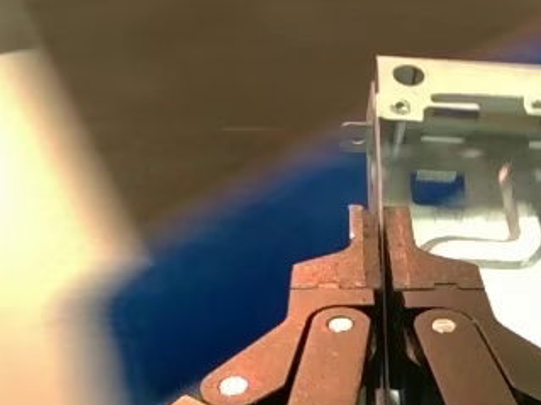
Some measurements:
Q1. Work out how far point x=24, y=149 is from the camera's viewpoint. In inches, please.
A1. 33.1 in.

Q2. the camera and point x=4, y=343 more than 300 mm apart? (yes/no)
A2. Yes.

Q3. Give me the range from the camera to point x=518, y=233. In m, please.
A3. 0.181 m.

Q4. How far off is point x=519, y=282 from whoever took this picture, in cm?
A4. 17.5 cm.

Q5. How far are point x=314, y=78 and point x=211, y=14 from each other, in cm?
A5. 12.0 cm.

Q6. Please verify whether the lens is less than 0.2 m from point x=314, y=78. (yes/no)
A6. No.

